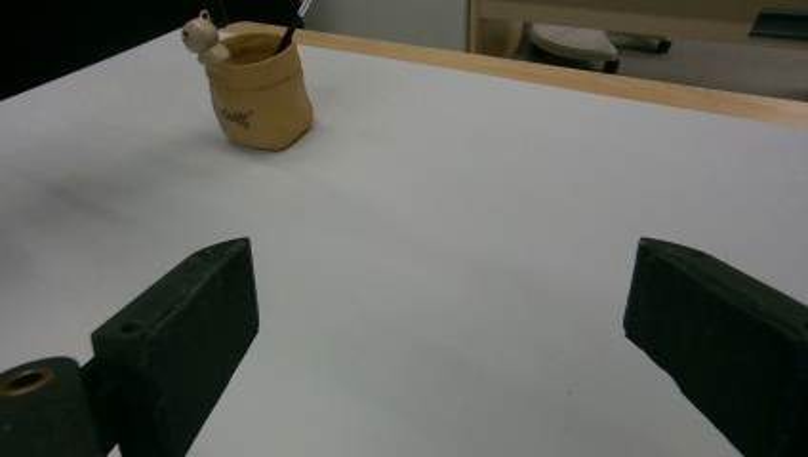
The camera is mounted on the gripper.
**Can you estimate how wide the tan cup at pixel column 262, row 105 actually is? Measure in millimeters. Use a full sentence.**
From the image, the width of the tan cup at pixel column 262, row 105 is estimated at 74 mm.

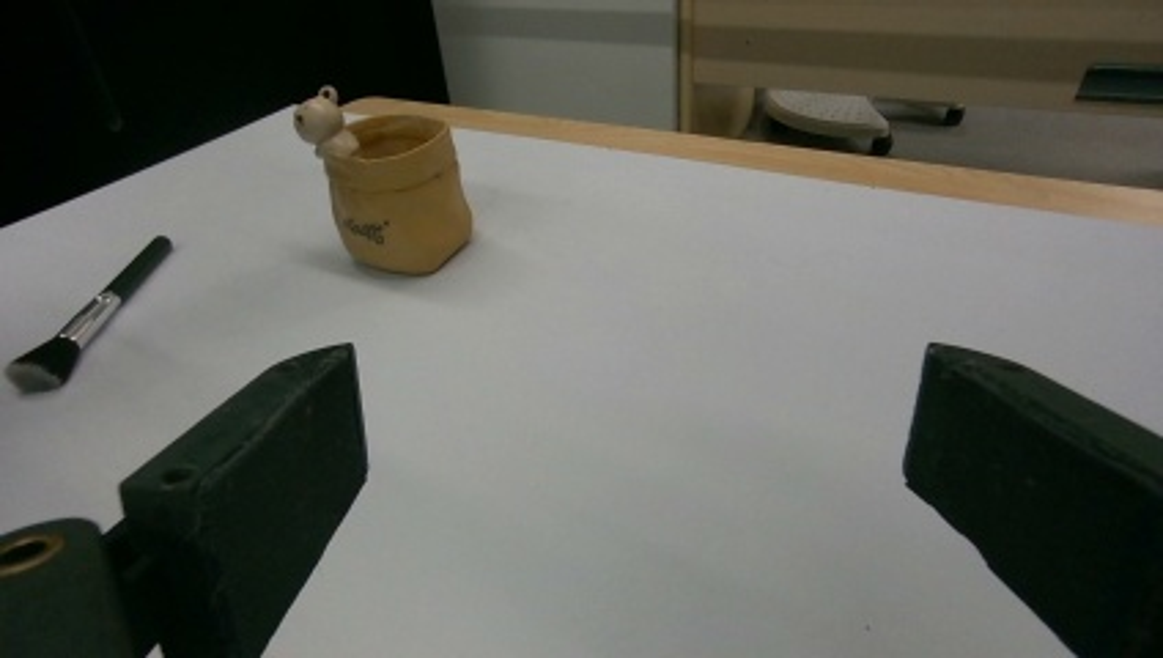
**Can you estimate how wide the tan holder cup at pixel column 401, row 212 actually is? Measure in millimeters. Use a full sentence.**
From the image, the width of the tan holder cup at pixel column 401, row 212 is estimated at 79 mm.

